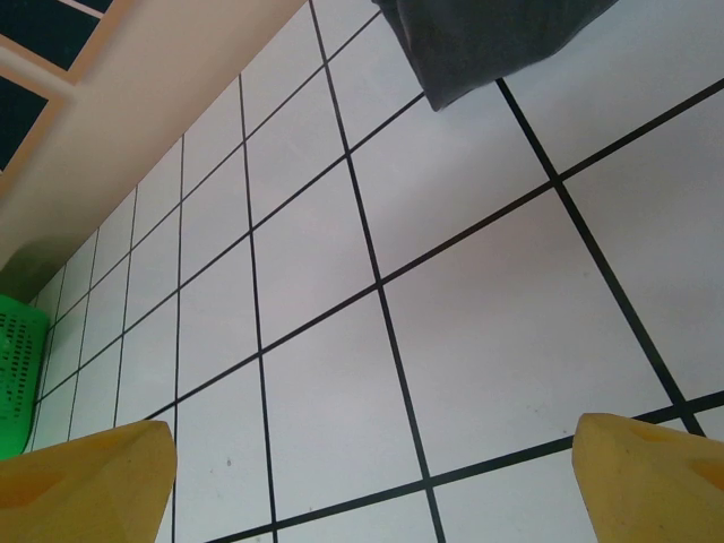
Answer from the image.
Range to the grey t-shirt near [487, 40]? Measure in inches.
8.1 in
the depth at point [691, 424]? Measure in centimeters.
13.9 cm
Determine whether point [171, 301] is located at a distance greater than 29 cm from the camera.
yep
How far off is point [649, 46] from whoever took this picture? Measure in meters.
0.183 m
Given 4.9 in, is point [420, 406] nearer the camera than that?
nope
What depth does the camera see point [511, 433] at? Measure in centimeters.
17.3 cm
